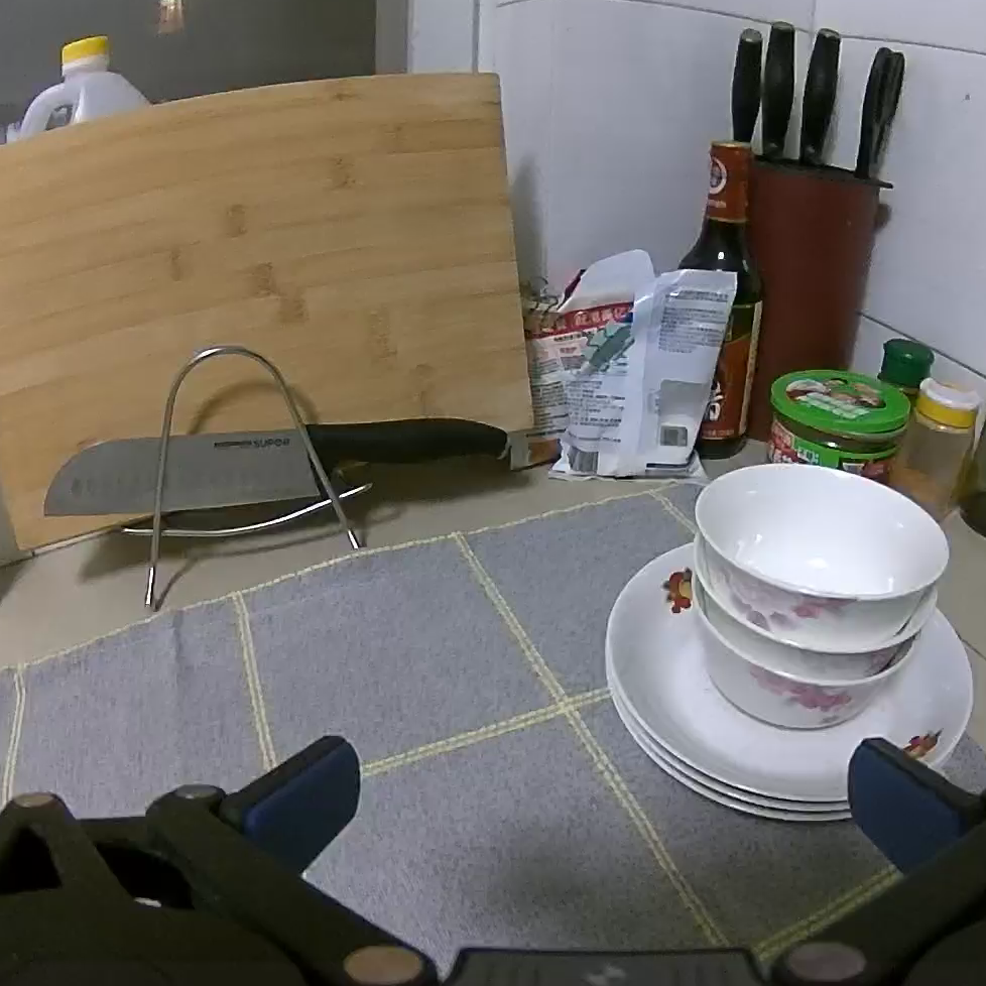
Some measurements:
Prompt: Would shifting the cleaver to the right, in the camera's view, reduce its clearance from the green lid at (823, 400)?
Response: yes

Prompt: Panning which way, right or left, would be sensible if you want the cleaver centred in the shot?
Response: left

